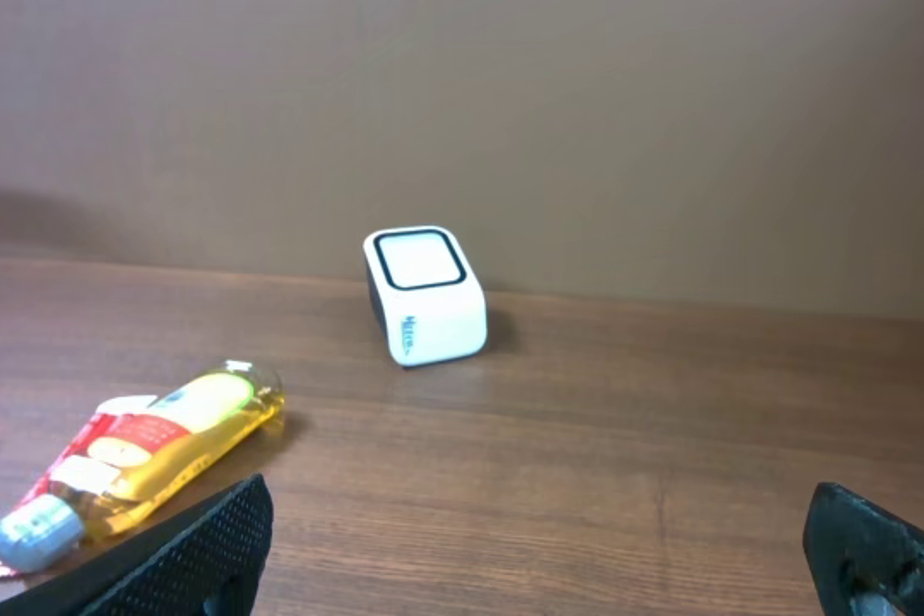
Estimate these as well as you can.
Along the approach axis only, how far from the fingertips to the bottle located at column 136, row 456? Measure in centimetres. 17.2 centimetres.
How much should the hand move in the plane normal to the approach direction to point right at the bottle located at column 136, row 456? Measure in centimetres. Left: 22.8 centimetres, down: 13.4 centimetres.
